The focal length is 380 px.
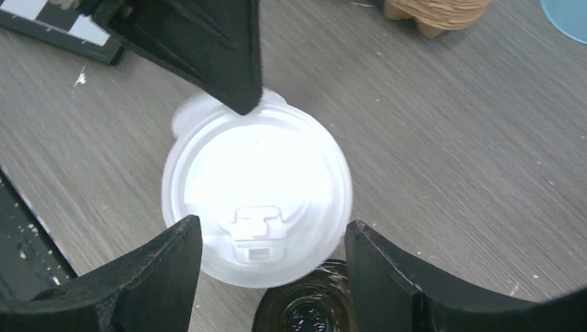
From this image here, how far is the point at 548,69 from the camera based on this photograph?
399 mm

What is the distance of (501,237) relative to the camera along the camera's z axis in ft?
1.09

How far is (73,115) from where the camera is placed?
0.33m

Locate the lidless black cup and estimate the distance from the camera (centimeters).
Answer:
(311,326), 29.1 centimeters

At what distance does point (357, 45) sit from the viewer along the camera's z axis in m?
0.39

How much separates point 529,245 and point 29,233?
1.406 ft

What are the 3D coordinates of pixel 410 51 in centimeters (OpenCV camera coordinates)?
(11.9, -11.7, 39.1)

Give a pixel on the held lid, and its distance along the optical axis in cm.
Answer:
(257, 191), 18.4 cm

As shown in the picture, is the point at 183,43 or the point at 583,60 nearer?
the point at 183,43

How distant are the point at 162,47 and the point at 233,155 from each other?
0.196 feet

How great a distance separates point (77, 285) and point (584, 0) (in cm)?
49.1

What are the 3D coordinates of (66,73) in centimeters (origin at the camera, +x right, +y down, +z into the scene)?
(-21.5, -8.8, 34.8)

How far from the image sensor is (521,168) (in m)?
0.36

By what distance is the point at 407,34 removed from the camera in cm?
39.8

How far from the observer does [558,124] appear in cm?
37.7

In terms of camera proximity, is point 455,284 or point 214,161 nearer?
point 455,284

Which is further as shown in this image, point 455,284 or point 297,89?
point 297,89

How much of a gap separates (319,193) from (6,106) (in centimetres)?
31.8

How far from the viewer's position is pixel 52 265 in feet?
0.95
